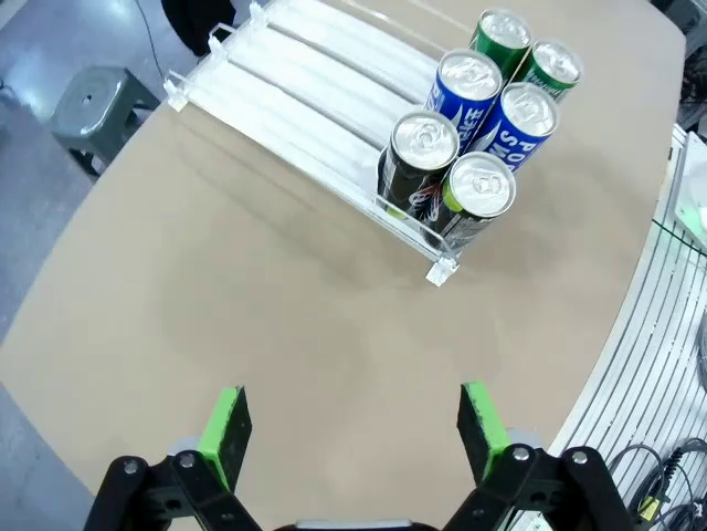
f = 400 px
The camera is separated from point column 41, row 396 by 13.7 inches.
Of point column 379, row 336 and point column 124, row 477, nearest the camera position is point column 124, row 477.
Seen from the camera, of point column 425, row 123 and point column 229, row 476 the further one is point column 425, row 123.
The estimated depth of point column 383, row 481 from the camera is 14.0 inches.
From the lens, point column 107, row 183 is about 15.7 inches away.
